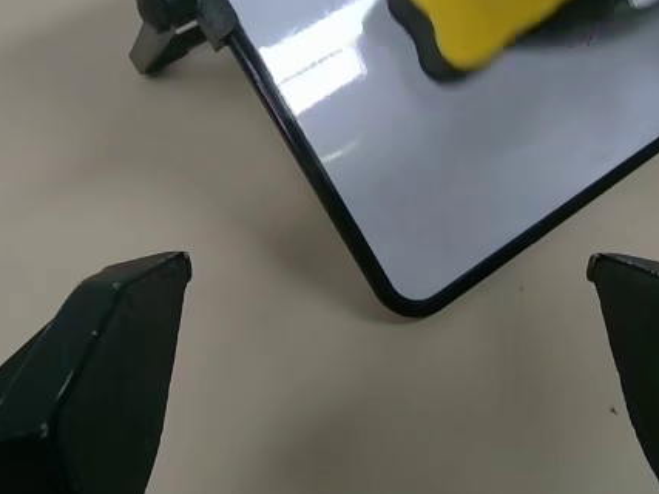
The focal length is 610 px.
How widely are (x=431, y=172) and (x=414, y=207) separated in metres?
0.012

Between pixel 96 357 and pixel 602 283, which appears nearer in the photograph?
pixel 96 357

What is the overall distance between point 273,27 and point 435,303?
87mm

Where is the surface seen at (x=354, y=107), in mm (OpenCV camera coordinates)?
(7, -39, 169)

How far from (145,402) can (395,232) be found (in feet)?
0.322

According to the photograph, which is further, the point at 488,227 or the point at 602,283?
the point at 488,227

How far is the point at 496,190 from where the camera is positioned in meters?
0.173

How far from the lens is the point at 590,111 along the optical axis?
180 mm

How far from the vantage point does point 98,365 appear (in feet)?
0.221

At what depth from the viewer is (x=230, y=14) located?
15.9cm

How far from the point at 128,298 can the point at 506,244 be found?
0.399 feet

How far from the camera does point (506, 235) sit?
0.172m

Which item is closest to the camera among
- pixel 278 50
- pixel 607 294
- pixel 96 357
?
pixel 96 357

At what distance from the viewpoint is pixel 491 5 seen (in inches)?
6.29

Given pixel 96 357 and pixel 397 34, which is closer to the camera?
pixel 96 357

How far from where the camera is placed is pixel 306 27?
0.547 feet

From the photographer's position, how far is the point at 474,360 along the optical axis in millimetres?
163

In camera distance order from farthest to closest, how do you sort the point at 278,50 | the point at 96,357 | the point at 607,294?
the point at 278,50 → the point at 607,294 → the point at 96,357

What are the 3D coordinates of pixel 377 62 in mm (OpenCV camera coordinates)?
(14, -52, 171)

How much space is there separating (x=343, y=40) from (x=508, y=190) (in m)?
0.064

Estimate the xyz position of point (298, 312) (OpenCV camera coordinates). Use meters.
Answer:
(-0.009, 0.019, 0.176)

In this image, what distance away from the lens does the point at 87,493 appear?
65 millimetres

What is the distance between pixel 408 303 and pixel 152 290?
0.295ft
